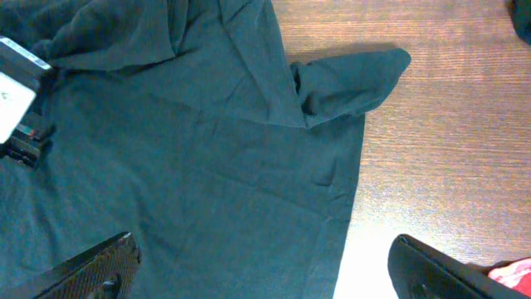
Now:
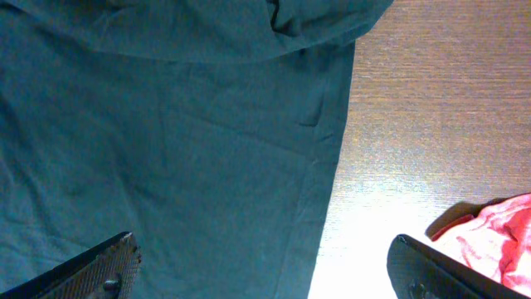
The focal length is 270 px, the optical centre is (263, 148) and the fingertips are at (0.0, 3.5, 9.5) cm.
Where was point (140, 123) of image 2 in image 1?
[164, 176]
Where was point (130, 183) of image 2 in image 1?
[149, 234]
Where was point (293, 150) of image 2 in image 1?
[308, 207]
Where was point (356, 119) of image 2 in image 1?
[366, 180]
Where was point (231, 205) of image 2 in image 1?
[246, 259]
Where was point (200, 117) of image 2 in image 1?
[221, 173]
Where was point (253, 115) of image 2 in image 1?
[271, 173]
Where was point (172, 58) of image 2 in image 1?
[200, 119]
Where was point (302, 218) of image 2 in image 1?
[315, 275]
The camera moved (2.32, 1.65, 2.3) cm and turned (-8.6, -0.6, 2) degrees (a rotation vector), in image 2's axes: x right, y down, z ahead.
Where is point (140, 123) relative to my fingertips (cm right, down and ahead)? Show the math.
Match in image 1: (164, 176)
Lens distortion: small
With the camera's turn undone = (164, 176) rotated by (8.6, 0.6, -2) degrees = (168, 139)
Parallax in x = 168 − 140 = 28 px
Pixels from centre = 168 − 263 = -95 px
Depth = (focal length × move right − pixels from centre × move ahead) ÷ parallax = (270 × 2.32 − (-95) × 2.3) ÷ 28 = (626.4 − (-218.5)) ÷ 28 = 844.9 ÷ 28 = 30.2 cm
Right of the camera = (x − centre x) × depth ÷ focal length = (140 − 263) × 30.2 ÷ 270 = -13.8 cm
Down from the camera = (y − centre y) × depth ÷ focal length = (123 − 148) × 30.2 ÷ 270 = -2.8 cm
From the fingertips = (right, down, depth) − fingertips = (-13.8, -2.8, 30.2) − (0.0, 3.5, 9.5) = (-13.8, -6.3, 20.7) cm
Is that point where the fingertips would close? no
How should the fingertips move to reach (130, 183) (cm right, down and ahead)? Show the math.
Match in image 1: (149, 234)
Lens distortion: small
With the camera's turn undone = (149, 234) rotated by (8.6, 0.6, -2) degrees = (159, 194)
Parallax in x = 159 − 130 = 29 px
Pixels from centre = 159 − 263 = -104 px
Depth = (focal length × move right − pixels from centre × move ahead) ÷ parallax = (270 × 2.32 − (-104) × 2.3) ÷ 29 = (626.4 − (-239.2)) ÷ 29 = 865.6 ÷ 29 = 29.8 cm
Right of the camera = (x − centre x) × depth ÷ focal length = (130 − 263) × 29.8 ÷ 270 = -14.7 cm
Down from the camera = (y − centre y) × depth ÷ focal length = (183 − 148) × 29.8 ÷ 270 = 3.9 cm
From the fingertips = (right, down, depth) − fingertips = (-14.7, 3.9, 29.8) − (0.0, 3.5, 9.5) = (-14.7, 0.4, 20.3) cm
Is that point where the fingertips would close? no
